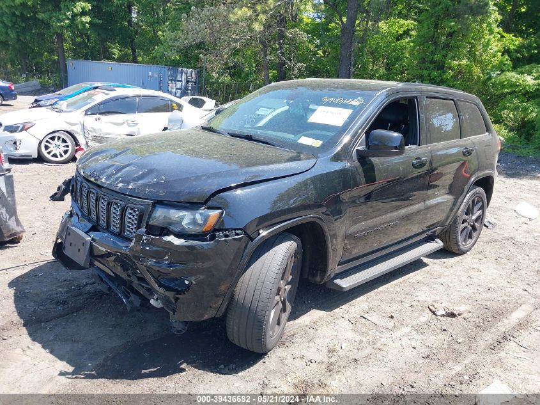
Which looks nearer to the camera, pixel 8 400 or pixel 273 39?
pixel 8 400

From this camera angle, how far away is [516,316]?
438 cm

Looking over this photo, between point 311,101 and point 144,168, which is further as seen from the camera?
point 311,101

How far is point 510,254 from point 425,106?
8.48 feet

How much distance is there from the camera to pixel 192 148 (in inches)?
144

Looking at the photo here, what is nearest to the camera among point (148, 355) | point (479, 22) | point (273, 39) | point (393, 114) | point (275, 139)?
point (148, 355)

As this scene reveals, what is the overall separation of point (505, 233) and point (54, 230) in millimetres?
6142

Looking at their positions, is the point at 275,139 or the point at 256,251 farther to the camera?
the point at 275,139

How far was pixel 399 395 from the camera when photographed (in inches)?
124

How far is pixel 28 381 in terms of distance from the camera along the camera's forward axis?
2992mm

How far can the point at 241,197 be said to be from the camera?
2.99 meters

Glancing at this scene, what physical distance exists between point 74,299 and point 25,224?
225 centimetres

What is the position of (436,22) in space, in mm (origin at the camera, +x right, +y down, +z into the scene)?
(6084, -6598, 17250)

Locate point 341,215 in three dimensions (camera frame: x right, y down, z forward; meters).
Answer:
(0.55, 0.10, 3.64)

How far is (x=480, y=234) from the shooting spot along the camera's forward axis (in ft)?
21.9

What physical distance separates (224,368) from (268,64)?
23.1 metres

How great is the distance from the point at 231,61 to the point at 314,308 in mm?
21526

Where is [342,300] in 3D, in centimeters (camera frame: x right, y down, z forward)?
(68, 92, 444)

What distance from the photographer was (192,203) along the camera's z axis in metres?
2.92

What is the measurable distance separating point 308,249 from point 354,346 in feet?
2.75

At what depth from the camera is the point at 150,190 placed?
296cm

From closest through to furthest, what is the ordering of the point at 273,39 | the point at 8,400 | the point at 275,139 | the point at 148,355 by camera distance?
the point at 8,400 < the point at 148,355 < the point at 275,139 < the point at 273,39

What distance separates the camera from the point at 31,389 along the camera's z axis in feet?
9.57
